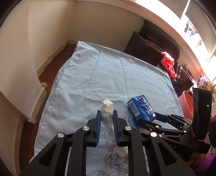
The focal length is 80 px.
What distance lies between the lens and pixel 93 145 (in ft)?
0.216

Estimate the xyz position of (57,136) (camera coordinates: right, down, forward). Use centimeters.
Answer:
(-4.8, 4.3, 6.2)

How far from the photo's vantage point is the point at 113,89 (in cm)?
22.2

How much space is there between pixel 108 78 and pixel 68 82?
115 millimetres

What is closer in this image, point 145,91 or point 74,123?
point 74,123

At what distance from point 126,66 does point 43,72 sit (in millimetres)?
901

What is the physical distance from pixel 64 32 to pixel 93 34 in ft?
1.508

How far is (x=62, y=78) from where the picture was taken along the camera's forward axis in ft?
0.563

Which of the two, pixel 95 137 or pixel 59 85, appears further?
pixel 59 85

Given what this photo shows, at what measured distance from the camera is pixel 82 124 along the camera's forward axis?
0.469ft

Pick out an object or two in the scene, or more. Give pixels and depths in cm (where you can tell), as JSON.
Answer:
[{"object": "tissue pack", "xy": [141, 108], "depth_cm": 17.4}, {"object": "long white foam strip", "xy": [107, 108], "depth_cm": 12.3}, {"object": "light blue cloth", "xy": [101, 75], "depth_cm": 23.7}, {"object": "dark cabinet", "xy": [145, 54], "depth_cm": 57.4}, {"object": "orange bucket", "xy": [187, 104]}]

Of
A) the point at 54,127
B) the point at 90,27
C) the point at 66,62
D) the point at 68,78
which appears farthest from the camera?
the point at 90,27

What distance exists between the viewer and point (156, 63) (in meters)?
0.616

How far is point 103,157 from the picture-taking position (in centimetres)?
11.6

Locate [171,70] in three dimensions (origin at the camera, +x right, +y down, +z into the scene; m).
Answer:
(0.790, -0.267, 0.783)

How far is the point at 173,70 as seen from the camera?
919mm

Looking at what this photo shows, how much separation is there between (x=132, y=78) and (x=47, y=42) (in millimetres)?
965

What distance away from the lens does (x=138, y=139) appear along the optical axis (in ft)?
0.200
